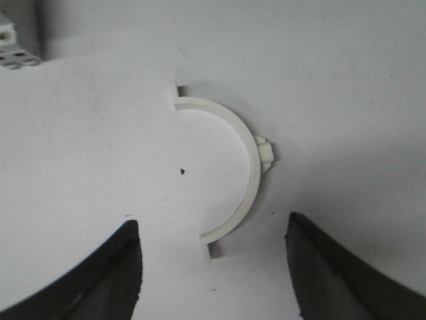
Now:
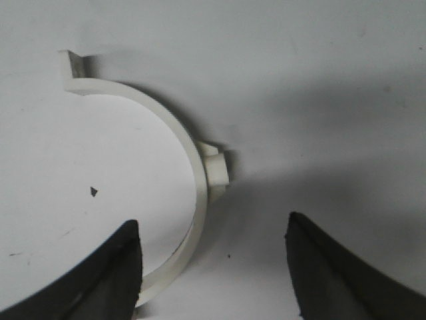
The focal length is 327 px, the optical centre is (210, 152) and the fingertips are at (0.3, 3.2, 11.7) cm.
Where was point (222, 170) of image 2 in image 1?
[269, 152]
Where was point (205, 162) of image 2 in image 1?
[258, 147]
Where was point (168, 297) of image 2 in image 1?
[232, 242]
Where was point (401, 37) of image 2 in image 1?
[378, 69]
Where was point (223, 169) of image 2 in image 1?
[270, 151]
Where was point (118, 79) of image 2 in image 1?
[203, 97]
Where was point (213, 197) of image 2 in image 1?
[264, 168]
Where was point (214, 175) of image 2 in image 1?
[264, 154]
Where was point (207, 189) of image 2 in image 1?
[260, 163]
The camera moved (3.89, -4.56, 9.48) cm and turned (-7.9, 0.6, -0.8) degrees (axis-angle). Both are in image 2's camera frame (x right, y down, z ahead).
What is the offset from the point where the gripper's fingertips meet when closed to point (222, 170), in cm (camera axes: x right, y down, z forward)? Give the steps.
In image 1: (269, 152)
Lens distortion: small
Corrected for the turn = (269, 152) rotated by (7.9, -0.6, 0.8) degrees = (266, 107)
Shift in y = 107 - 170 = -63 px
Pixels from centre = 107 - 152 = -45 px
Depth = (focal length * move down - pixels from centre * move ahead) / shift = (327 * (-4.56) - (-45) * 9.48) / (-63) = (-1491.12 - (-426.6)) / (-63) = -1064.52 / (-63) = 16.9 cm
Right of the camera = (x - centre x) * depth / focal length = (222 - 210) * 16.9 / 327 = 0.6 cm
Down from the camera = (y - centre y) * depth / focal length = (170 - 152) * 16.9 / 327 = 0.9 cm
From the fingertips = (right, down, depth) - fingertips = (0.6, 0.9, 16.9) - (0.3, 3.2, 11.7) = (0.3, -2.3, 5.2) cm
If I closed now, would that point be between the fingertips? no
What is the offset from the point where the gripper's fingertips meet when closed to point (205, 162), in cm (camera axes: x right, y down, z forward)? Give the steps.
In image 1: (258, 147)
Lens distortion: small
Corrected for the turn = (258, 147) rotated by (7.9, -0.6, 0.8) degrees = (255, 102)
Shift in y = 102 - 162 = -60 px
Pixels from centre = 102 - 152 = -50 px
Depth = (focal length * move down - pixels from centre * move ahead) / shift = (327 * (-4.56) - (-50) * 9.48) / (-60) = (-1491.12 - (-474)) / (-60) = -1017.12 / (-60) = 17.0 cm
Right of the camera = (x - centre x) * depth / focal length = (205 - 210) * 17.0 / 327 = -0.3 cm
Down from the camera = (y - centre y) * depth / focal length = (162 - 152) * 17.0 / 327 = 0.5 cm
From the fingertips = (right, down, depth) - fingertips = (-0.3, 0.5, 17.0) - (0.3, 3.2, 11.7) = (-0.6, -2.7, 5.3) cm
If I closed now, would that point be between the fingertips? no
